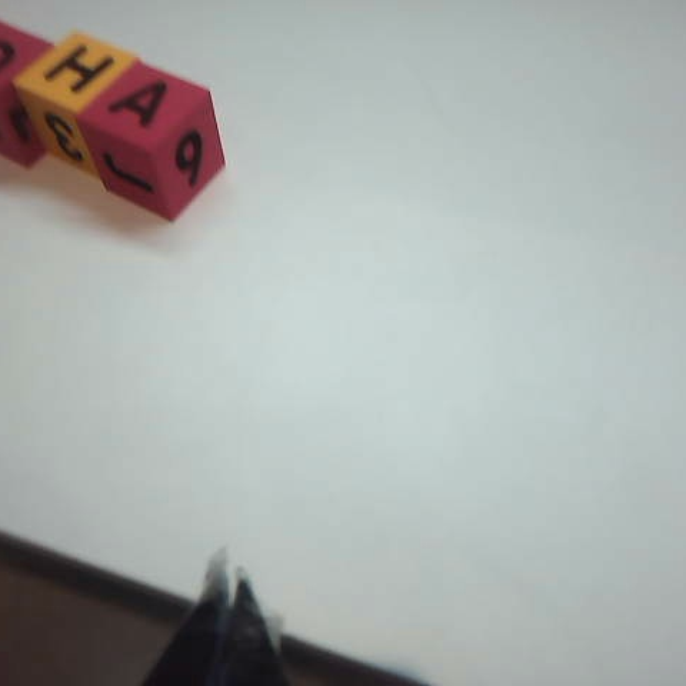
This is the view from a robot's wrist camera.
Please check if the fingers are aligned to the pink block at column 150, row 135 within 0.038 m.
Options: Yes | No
No
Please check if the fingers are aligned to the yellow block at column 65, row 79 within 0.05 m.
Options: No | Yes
No
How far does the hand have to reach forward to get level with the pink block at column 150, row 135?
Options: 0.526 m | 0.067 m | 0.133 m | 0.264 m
0.264 m
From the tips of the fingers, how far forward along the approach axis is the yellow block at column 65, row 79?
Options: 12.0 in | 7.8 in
12.0 in
